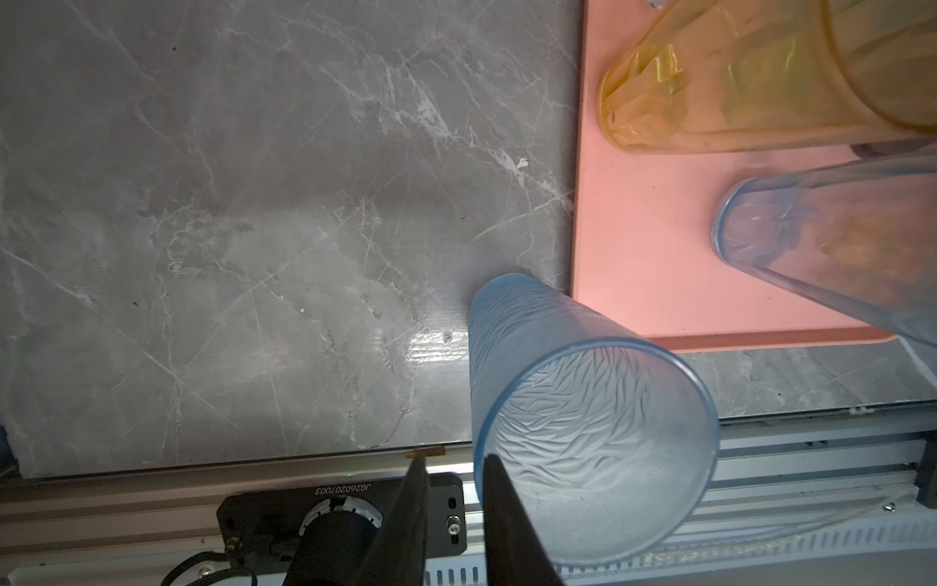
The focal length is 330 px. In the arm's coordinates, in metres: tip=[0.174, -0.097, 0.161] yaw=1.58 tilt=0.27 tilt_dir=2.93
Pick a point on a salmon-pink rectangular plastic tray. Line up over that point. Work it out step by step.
Salmon-pink rectangular plastic tray: pixel (652, 277)
Going straight down, the gripper lands at: (446, 316)
Offset right in the image ≈ 0.150 m
Offset up in the image ≈ 0.026 m
Image right, in the arm's axes = (cos(yaw), sin(yaw)) = (cos(1.58), sin(1.58)) = (-0.009, 1.000)
Image up, in the arm's axes = (-sin(yaw), cos(yaw)) = (-1.000, -0.009)
Move = offset right * image right + offset up * image up = 0.150 * (-0.009, 1.000) + 0.026 * (-1.000, -0.009) = (-0.027, 0.150) m
Target = tip + move = (0.174, -0.097) + (-0.027, 0.150) = (0.147, 0.053) m
Length of the move = sqrt((-0.027)^2 + 0.150^2) = 0.152 m
Lined up before moving (within 0.02 m)? 0.152 >= 0.02, so no
